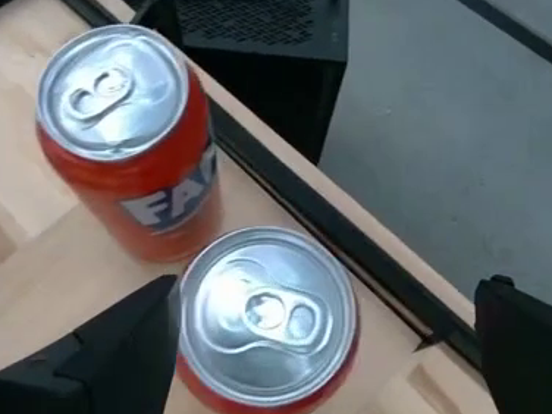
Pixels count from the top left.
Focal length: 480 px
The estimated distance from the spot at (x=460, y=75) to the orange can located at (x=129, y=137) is 151.0 centimeters.
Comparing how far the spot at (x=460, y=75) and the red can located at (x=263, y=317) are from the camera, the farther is the spot at (x=460, y=75).
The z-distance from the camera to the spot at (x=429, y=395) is 38.5 centimeters.
